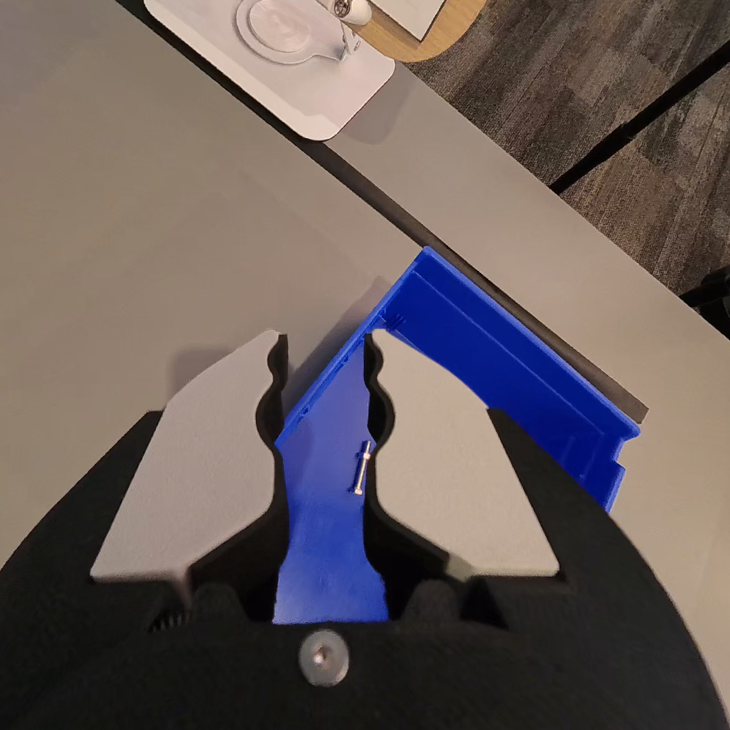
Report the depth value at the small blue bin at (499, 363).
358 mm
Report the depth value at point (552, 426).
383 mm
Report the depth value at point (688, 283).
1674 mm
Report the depth value at point (293, 39).
423 mm
Report the depth value at point (166, 250).
344 mm
Report the depth value at point (239, 6).
418 mm
